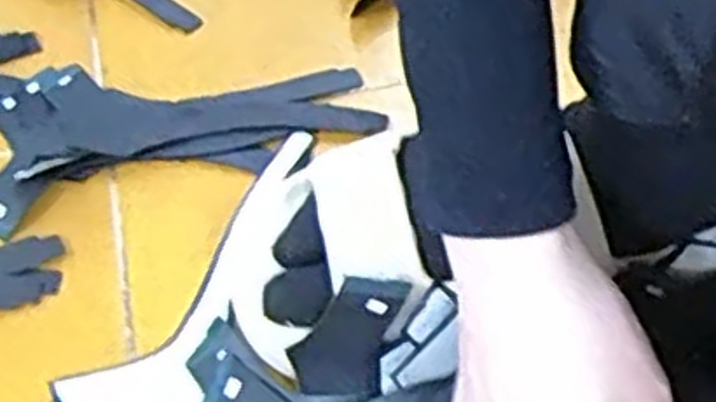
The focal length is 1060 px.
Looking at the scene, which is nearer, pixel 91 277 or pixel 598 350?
pixel 598 350

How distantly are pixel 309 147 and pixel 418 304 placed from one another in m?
0.147

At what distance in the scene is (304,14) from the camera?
2.096 feet

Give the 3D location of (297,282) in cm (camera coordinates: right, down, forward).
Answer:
(-2.7, 3.6, 47.1)

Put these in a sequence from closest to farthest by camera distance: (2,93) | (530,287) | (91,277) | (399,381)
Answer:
(530,287), (399,381), (91,277), (2,93)

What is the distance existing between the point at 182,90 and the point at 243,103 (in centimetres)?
4.7

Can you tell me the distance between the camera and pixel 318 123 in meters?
0.581

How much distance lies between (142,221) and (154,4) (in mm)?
156

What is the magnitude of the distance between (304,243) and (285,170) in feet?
0.297

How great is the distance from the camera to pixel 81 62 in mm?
608

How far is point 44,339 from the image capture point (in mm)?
510

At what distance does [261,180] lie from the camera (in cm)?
55.6

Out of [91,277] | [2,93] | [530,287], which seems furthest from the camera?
[2,93]

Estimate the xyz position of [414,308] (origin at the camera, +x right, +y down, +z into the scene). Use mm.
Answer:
(24, 46, 458)

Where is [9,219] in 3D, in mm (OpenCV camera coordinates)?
(-178, 9, 539)

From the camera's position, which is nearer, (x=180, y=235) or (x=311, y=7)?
(x=180, y=235)

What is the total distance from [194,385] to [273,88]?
0.180m

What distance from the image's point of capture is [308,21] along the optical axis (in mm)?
637

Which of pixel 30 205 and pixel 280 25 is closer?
pixel 30 205

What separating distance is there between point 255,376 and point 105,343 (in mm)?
77

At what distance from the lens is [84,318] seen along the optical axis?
0.516m

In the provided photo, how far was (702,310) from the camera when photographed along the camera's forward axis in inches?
19.36

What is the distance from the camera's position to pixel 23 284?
52.6cm
